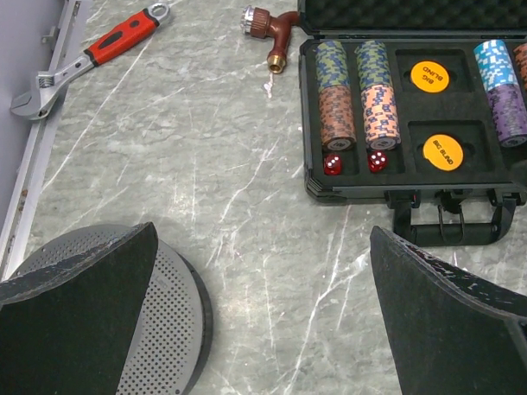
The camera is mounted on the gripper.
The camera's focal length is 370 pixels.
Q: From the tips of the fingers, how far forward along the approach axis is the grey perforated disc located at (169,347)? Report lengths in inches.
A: 0.8 in
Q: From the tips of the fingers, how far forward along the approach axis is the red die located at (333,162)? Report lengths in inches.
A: 8.4 in
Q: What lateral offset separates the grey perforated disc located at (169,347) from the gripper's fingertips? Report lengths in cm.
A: left by 9.2 cm
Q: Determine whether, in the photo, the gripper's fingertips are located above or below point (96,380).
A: above
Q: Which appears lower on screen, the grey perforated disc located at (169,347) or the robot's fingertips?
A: the grey perforated disc located at (169,347)
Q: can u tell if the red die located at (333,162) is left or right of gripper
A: right
